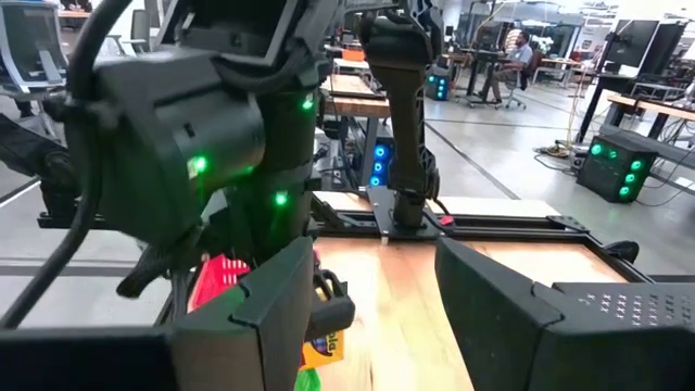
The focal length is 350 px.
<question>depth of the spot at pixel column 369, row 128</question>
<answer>2040 millimetres</answer>
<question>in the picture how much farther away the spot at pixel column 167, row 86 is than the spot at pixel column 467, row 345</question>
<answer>51 millimetres</answer>
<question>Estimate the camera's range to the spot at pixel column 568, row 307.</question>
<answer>63 millimetres</answer>
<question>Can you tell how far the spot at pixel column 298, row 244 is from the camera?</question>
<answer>99 millimetres</answer>
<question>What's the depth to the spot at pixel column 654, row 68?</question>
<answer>3205 millimetres</answer>
